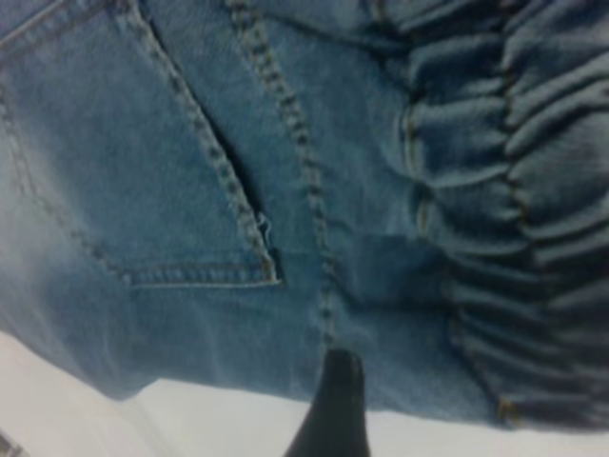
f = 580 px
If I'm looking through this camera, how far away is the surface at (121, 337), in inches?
about 11.9 inches

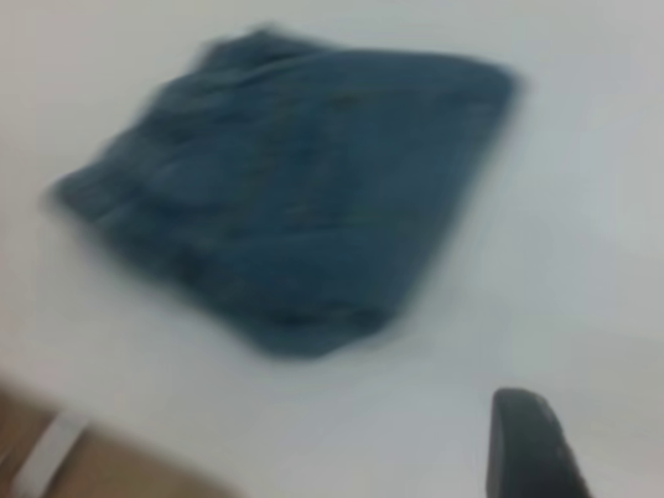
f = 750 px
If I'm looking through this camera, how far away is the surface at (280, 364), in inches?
about 18.2 inches

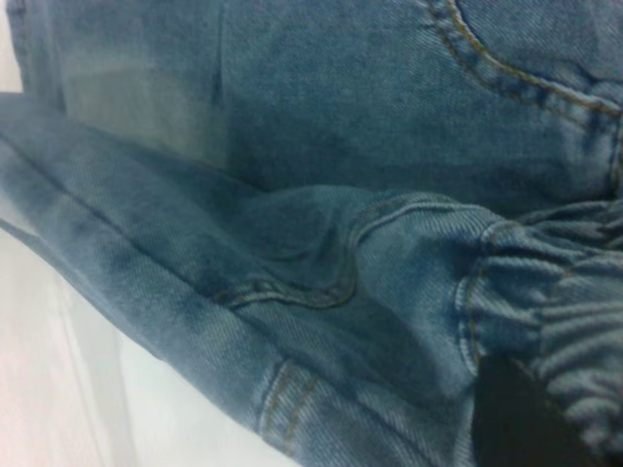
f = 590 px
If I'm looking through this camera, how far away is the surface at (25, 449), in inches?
about 25.1 inches

